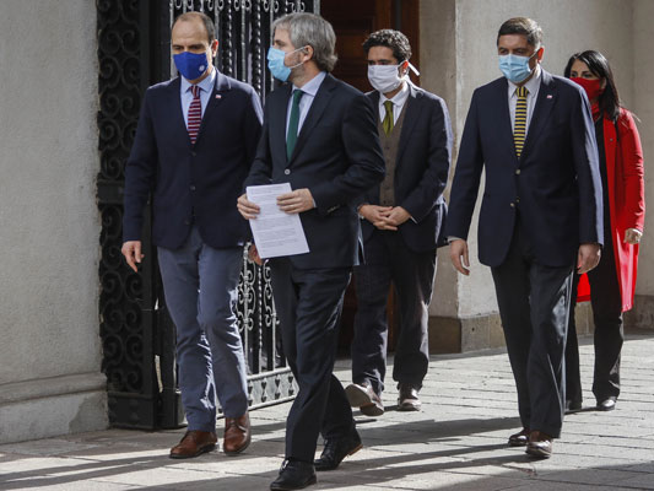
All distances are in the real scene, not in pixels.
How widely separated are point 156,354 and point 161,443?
76 centimetres

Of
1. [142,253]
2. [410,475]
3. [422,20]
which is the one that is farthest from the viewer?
[422,20]

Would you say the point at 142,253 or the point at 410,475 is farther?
the point at 142,253

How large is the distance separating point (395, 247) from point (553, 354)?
7.13 ft

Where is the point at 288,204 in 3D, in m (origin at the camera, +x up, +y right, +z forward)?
(0.17, -0.16, 8.74)

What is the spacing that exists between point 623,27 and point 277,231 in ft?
33.2

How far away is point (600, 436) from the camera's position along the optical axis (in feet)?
34.2

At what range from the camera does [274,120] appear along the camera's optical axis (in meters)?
9.07

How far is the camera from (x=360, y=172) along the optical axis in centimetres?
878

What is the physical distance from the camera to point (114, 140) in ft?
36.7

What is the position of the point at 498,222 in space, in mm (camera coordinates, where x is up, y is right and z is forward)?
(106, 799, 9909)

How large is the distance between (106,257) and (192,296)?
4.06ft

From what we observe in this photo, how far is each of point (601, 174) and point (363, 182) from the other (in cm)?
317

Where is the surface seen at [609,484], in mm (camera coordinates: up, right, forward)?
(-971, 1149, 8667)

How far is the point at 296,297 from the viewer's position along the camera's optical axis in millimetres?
8913

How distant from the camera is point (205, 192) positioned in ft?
32.7

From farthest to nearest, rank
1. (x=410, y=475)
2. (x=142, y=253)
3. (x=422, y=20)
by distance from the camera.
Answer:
(x=422, y=20), (x=142, y=253), (x=410, y=475)

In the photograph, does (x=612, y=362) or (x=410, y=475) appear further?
(x=612, y=362)

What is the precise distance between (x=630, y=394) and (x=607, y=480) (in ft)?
12.3

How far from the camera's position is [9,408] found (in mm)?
10515

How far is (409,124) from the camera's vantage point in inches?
460

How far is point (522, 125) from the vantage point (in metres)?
9.95
